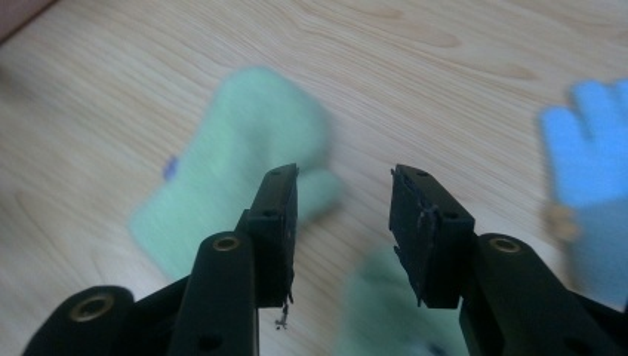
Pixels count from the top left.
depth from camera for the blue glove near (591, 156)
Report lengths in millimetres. The camera is 168 mm from the blue glove near (591, 156).
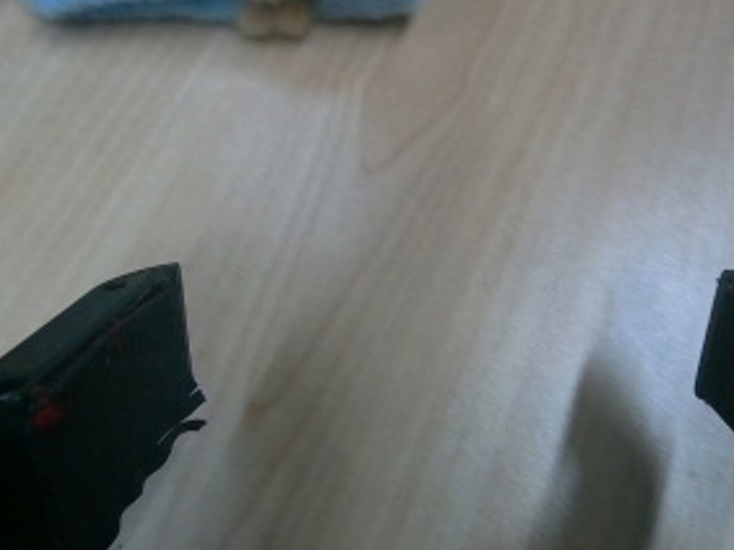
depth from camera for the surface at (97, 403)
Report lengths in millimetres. The camera is 69 mm from the surface at (97, 403).
